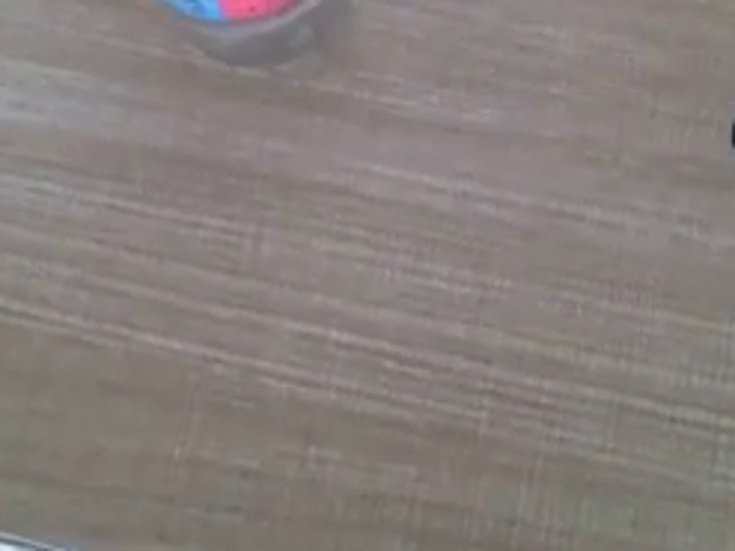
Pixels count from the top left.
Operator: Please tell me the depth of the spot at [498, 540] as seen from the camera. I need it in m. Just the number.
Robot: 0.290
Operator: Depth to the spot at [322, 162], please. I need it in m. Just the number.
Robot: 0.296
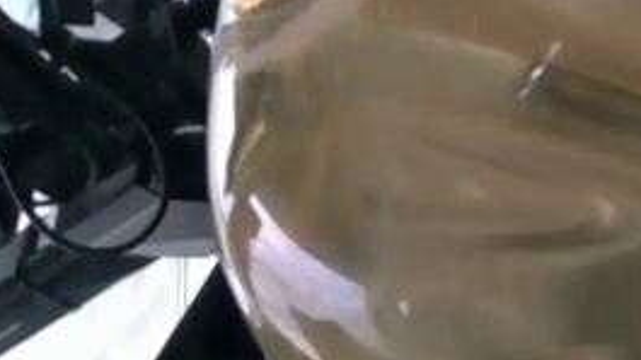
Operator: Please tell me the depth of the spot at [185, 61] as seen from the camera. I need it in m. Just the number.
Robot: 0.623
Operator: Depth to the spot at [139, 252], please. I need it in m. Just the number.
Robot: 0.658
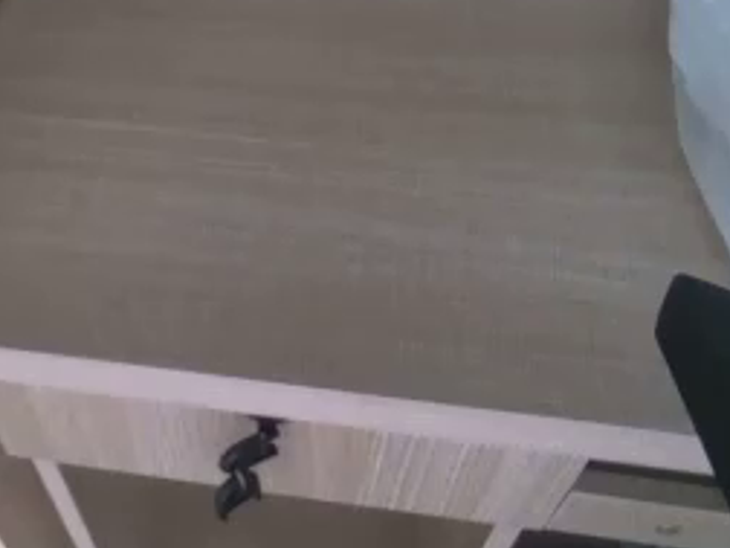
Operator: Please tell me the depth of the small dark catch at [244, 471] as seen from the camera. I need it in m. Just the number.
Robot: 0.420
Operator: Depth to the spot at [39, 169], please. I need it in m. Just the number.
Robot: 0.427
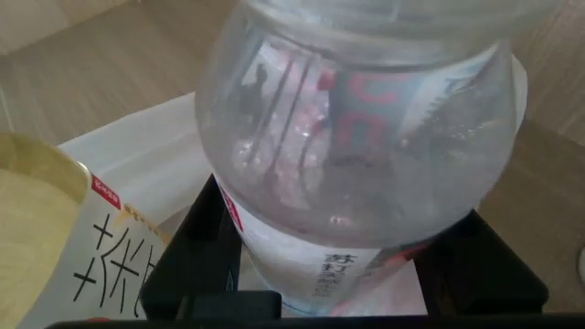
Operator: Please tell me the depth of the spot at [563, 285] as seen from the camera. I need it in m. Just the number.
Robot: 0.188
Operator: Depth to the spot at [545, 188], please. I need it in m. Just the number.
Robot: 0.230
